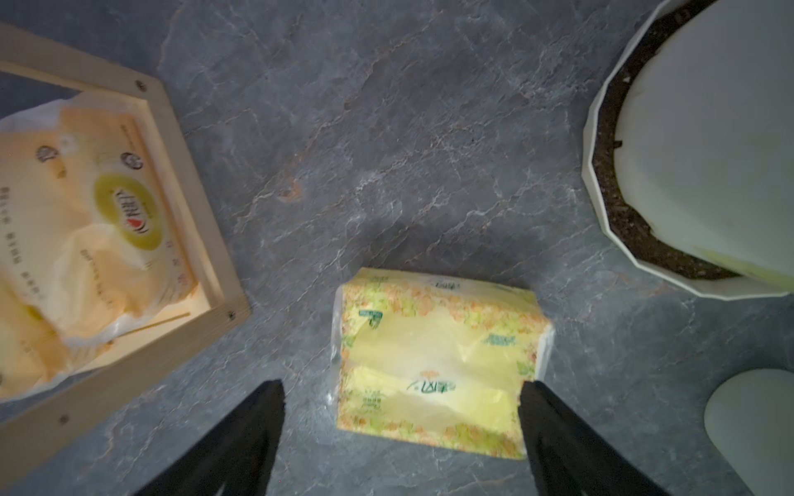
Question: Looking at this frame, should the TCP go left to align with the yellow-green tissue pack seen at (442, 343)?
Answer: Nope.

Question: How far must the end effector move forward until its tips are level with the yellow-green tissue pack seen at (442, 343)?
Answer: About 6 centimetres.

